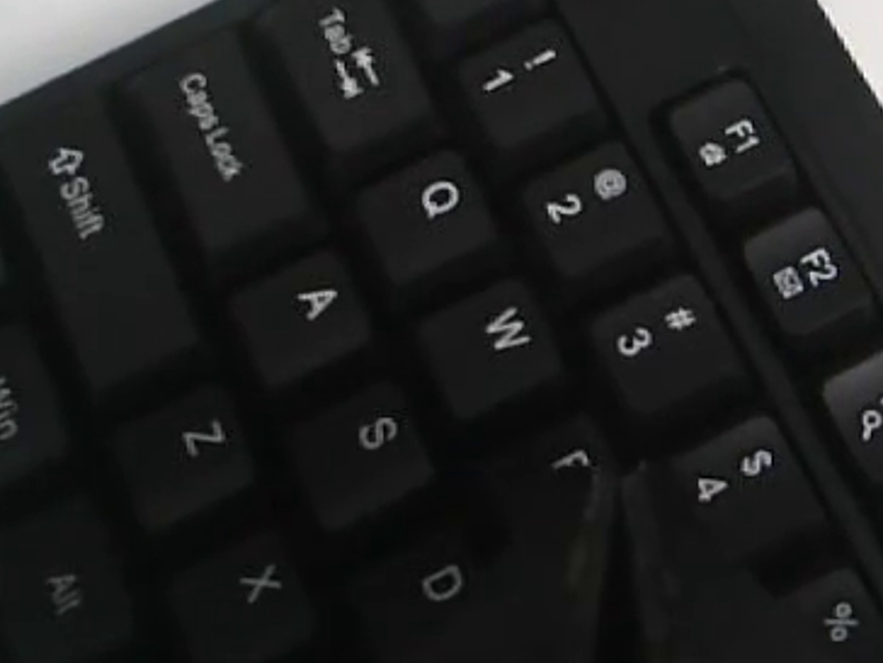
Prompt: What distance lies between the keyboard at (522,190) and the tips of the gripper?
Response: 54 millimetres

